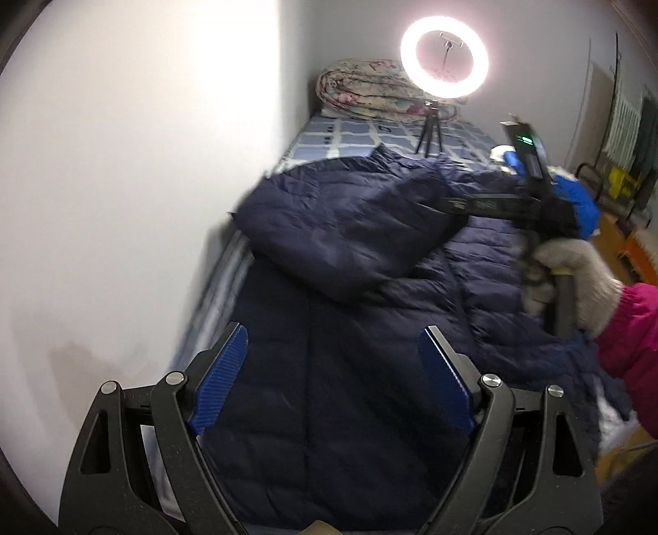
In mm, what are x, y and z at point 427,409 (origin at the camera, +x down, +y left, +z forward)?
(152, -100, 212)

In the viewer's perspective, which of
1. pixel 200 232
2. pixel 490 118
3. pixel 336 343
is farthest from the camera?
pixel 490 118

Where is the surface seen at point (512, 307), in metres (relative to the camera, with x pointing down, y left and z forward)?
(0.069, -0.270, 0.297)

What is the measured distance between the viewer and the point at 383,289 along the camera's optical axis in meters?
0.323

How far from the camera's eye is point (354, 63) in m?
0.918

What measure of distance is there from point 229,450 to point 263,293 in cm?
20.5

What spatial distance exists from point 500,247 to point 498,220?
0.304 ft

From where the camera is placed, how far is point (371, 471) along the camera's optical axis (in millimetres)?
175

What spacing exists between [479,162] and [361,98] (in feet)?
2.042

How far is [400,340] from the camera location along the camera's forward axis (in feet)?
0.876

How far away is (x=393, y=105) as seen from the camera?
3.337 ft

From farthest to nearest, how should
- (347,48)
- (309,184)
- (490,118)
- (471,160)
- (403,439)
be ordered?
1. (490,118)
2. (347,48)
3. (471,160)
4. (309,184)
5. (403,439)

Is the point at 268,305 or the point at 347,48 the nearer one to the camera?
the point at 268,305

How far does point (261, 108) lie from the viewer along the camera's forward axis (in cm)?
51.2

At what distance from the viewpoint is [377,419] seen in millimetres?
217

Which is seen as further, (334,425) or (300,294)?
(300,294)

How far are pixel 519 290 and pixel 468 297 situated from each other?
0.352 ft

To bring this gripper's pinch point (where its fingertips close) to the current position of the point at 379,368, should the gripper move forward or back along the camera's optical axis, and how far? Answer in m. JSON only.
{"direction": "forward", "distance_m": 0.120}

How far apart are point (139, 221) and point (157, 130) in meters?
0.109

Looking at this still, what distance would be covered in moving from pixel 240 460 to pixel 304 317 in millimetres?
186

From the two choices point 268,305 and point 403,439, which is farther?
point 268,305

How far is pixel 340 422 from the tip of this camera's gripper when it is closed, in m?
0.155

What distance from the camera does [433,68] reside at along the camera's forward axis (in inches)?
20.62

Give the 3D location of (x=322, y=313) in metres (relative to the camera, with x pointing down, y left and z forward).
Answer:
(0.065, 0.009, 0.305)

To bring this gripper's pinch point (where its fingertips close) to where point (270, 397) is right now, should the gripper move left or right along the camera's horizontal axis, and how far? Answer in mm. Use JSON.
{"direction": "left", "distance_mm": 62}

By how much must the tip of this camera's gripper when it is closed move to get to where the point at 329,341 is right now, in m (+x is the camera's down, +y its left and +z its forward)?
(0.059, 0.000, 0.150)

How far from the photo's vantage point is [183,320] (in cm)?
31.9
